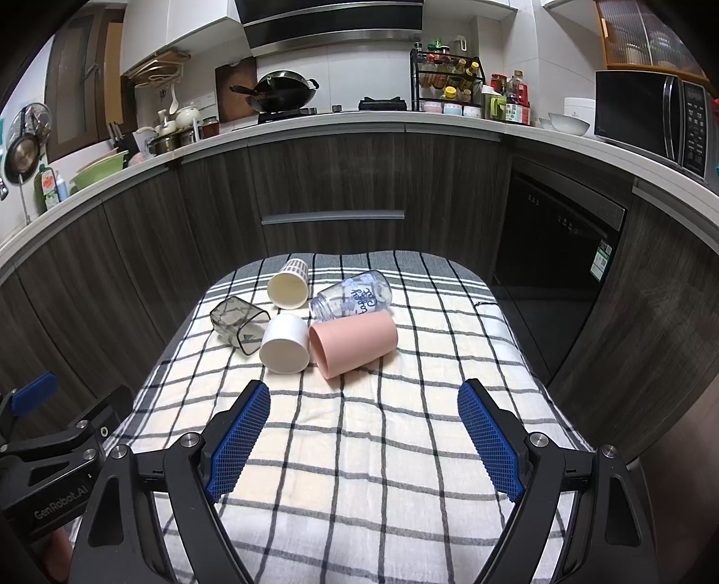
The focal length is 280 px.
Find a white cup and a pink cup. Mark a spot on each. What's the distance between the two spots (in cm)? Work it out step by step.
White cup: pixel (286, 341), depth ≈ 34.1 cm
Pink cup: pixel (345, 343), depth ≈ 33.9 cm
Offset in the image plane ≈ 7.7 cm
Depth offset = 34.1 - 33.9 = 0.2 cm
Total distance = √(offset in the image plane² + depth offset²) = √(7.7² + 0.2²) = 7.7 cm
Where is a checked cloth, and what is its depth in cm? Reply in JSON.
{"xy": [363, 481], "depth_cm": 25.1}
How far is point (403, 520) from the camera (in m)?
0.212
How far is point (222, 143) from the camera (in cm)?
84.1
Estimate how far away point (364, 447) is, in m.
0.286
